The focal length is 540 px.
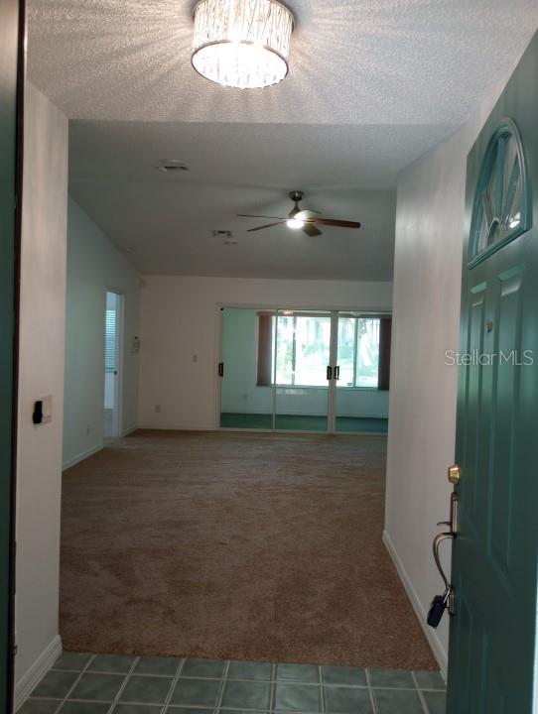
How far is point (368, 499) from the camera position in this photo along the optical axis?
489 centimetres

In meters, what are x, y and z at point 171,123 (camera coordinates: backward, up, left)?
(-2.50, 1.07, 0.45)

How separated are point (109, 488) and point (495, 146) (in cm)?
459

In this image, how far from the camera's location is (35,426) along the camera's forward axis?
7.00 feet

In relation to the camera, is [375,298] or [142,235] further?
[375,298]

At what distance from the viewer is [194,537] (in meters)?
3.80

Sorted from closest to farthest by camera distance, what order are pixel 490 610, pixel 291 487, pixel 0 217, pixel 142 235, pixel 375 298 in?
pixel 0 217, pixel 490 610, pixel 291 487, pixel 142 235, pixel 375 298

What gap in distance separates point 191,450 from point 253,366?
2.10 meters

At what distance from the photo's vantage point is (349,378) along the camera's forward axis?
863cm

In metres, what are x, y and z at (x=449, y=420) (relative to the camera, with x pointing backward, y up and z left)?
(-2.34, -0.28, -0.78)

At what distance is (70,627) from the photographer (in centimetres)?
258

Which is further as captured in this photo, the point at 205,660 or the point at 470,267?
the point at 205,660

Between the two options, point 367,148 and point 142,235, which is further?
point 142,235

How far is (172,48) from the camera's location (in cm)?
182

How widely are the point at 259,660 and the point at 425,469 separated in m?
1.18

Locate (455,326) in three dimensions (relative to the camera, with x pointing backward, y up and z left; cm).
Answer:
(-232, 13, -79)

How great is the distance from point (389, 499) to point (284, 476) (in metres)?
2.13

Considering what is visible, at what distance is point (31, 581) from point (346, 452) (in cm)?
527

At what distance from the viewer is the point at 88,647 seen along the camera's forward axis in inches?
95.7

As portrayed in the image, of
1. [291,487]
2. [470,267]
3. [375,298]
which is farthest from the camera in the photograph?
[375,298]

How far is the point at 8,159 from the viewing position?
1.01 m

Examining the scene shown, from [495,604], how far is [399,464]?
2284 millimetres

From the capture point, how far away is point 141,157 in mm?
3115
